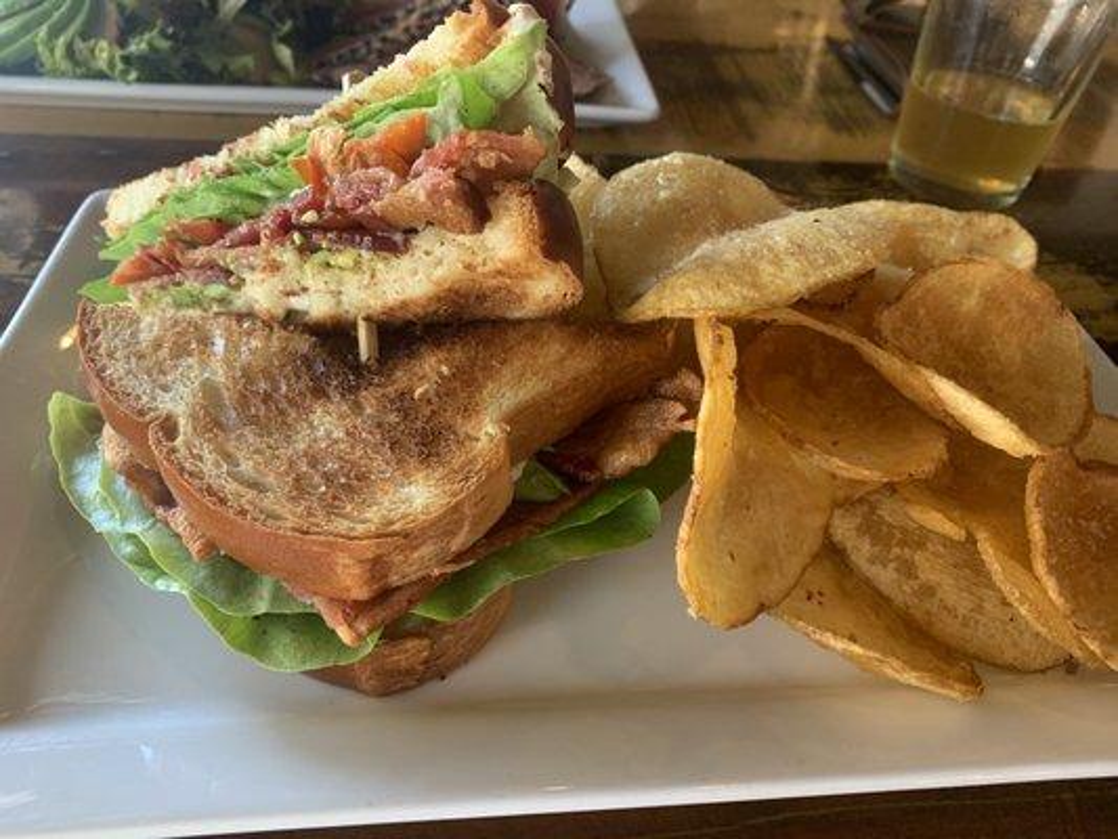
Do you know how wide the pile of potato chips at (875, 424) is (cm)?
10.7 centimetres
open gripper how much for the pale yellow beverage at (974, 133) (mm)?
57 millimetres
